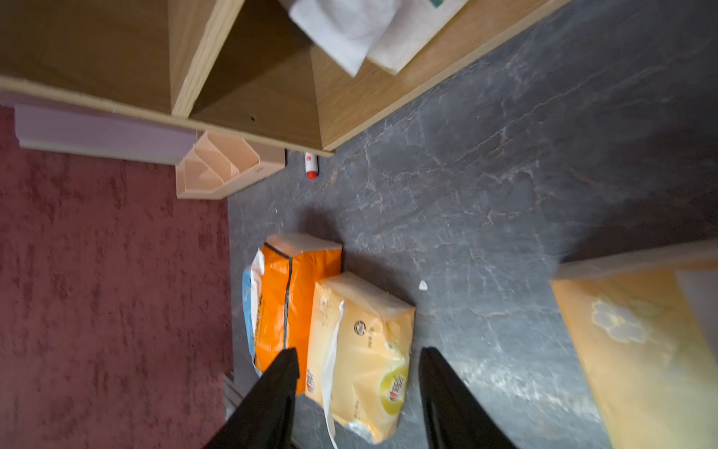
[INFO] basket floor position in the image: not in the image
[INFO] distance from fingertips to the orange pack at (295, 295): 18.4 centimetres
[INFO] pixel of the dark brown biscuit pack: not in frame
